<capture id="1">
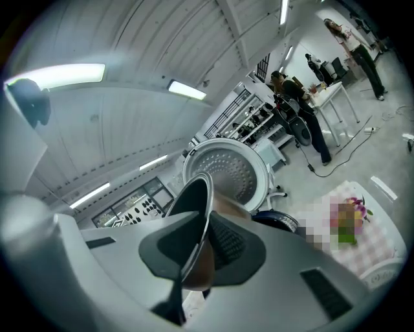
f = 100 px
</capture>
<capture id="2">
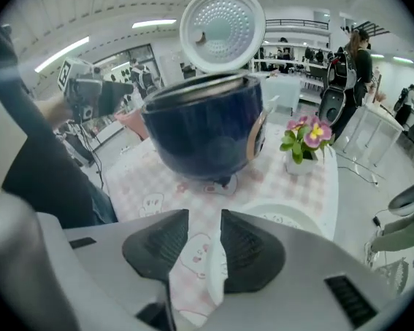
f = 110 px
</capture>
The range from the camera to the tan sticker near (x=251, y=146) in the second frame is 0.19 m.
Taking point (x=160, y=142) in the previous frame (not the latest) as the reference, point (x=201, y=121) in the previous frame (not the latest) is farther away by 0.61 m.
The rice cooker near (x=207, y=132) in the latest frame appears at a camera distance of 0.16 m.
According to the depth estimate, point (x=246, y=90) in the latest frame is 0.14 m from the camera.
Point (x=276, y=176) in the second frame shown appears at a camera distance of 0.27 m.
